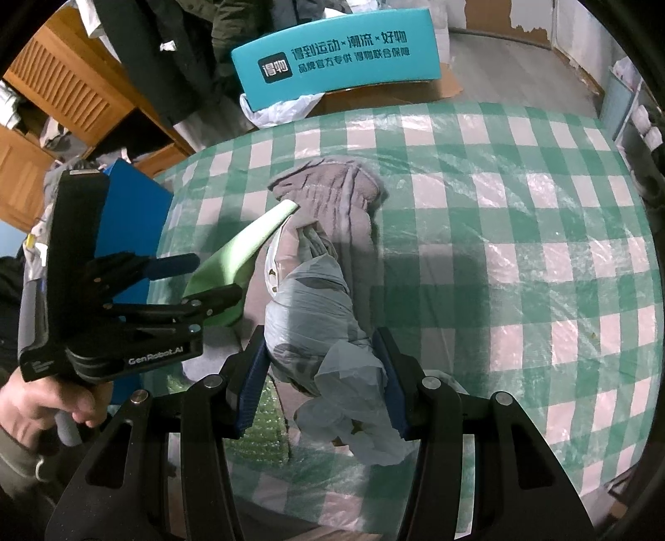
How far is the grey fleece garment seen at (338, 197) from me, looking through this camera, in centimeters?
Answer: 18.1
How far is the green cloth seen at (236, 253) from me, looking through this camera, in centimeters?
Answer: 18.2
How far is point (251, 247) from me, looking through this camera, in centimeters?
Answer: 17.6
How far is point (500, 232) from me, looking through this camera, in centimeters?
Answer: 18.1
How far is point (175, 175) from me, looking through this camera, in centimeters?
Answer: 33.5
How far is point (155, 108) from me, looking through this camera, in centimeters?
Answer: 43.7
